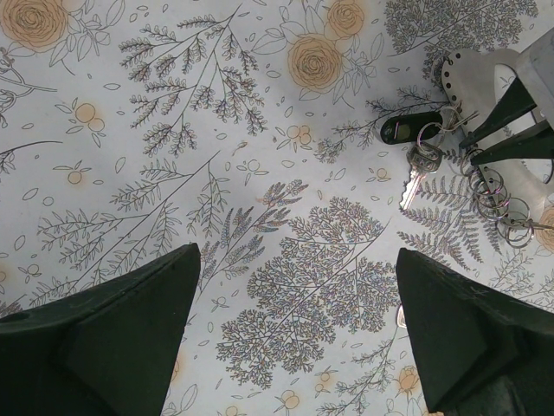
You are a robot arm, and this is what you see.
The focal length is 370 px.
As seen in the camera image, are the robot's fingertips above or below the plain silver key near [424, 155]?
The robot's fingertips appear below the plain silver key near [424, 155] in the camera image.
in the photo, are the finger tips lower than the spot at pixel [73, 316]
No.
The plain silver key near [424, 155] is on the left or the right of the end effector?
Relative to my fingers, the plain silver key near [424, 155] is on my right.
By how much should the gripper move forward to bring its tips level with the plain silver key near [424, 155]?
The approach-axis offset between the TCP and the plain silver key near [424, 155] is 132 mm.
